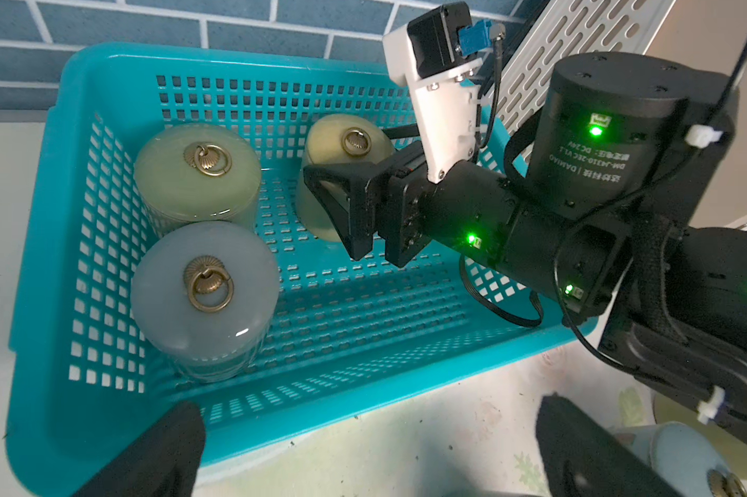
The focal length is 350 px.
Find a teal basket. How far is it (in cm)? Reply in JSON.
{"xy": [379, 331], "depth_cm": 31.5}
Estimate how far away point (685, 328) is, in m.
0.130
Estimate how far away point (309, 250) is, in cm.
33.5
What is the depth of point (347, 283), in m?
0.330
